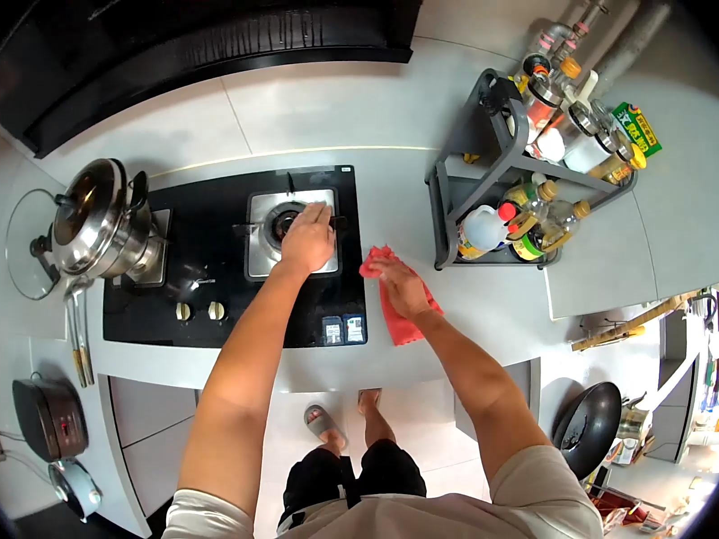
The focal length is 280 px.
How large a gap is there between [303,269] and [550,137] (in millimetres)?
459

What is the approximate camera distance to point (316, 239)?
46.8 cm

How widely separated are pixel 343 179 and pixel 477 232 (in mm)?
351

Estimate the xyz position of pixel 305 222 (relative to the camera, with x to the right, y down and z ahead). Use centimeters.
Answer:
(-10.0, -8.7, 50.1)

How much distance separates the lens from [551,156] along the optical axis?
33.7cm

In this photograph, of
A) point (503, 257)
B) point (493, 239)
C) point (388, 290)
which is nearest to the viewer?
point (493, 239)

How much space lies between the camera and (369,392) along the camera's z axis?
46.83 inches

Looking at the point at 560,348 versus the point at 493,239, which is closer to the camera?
the point at 493,239

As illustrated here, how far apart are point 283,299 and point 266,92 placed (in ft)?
1.39

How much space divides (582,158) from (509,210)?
0.17m

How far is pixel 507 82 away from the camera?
274mm

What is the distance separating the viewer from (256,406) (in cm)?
27.6

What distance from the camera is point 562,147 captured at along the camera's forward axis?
32.4 centimetres

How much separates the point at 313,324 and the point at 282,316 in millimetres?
205

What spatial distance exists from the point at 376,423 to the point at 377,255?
0.75m

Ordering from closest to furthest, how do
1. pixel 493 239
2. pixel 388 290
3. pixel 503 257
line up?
pixel 493 239
pixel 388 290
pixel 503 257

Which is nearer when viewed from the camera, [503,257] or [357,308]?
[357,308]

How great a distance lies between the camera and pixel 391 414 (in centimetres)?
127.8

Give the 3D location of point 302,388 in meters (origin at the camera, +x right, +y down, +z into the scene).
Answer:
(-0.136, 0.288, 0.615)

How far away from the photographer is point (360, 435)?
1.17m

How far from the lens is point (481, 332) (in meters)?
0.61

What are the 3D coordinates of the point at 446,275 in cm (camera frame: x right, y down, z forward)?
(20.5, 1.5, 62.7)
